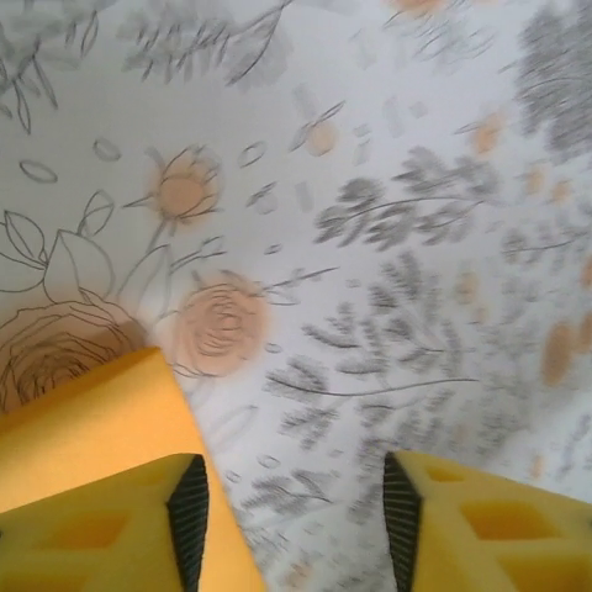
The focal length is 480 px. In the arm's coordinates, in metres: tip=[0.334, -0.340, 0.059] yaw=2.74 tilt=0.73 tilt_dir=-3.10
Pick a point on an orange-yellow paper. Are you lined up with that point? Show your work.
Orange-yellow paper: pixel (121, 418)
Going straight down, the gripper lands at: (187, 405)
Offset right in the picture ≈ -0.018 m
Offset up in the picture ≈ 0.002 m
Picture right, in the arm's axes = (cos(yaw), sin(yaw)) = (cos(2.74), sin(2.74)) = (-0.920, 0.391)
Picture up, in the arm's axes = (-sin(yaw), cos(yaw)) = (-0.391, -0.920)
Move = offset right × picture right + offset up × picture up = -0.018 × (-0.920, 0.391) + 0.002 × (-0.391, -0.920) = (0.016, -0.009) m
New position = tip + move = (0.334, -0.340) + (0.016, -0.009) = (0.350, -0.349) m
Length of the move = √(0.016² + (-0.009)²) = 0.018 m
Lined up (within 0.02 m)? 0.018 < 0.02, so yes
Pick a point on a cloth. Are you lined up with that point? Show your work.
Cloth: pixel (381, 221)
Going straight down, the gripper lands at: (187, 405)
Offset right in the picture ≈ 0.077 m
Offset up in the picture ≈ 0.048 m
Picture right, in the arm's axes = (cos(yaw), sin(yaw)) = (cos(2.74), sin(2.74)) = (-0.920, 0.391)
Picture up, in the arm's axes = (-sin(yaw), cos(yaw)) = (-0.391, -0.920)
Move = offset right × picture right + offset up × picture up = 0.077 × (-0.920, 0.391) + 0.048 × (-0.391, -0.920) = (-0.090, -0.014) m
New position = tip + move = (0.334, -0.340) + (-0.090, -0.014) = (0.244, -0.354) m
Length of the move = √((-0.090)² + (-0.014)²) = 0.091 m
Lined up (within 0.02 m)? 0.091 ≥ 0.02, so no
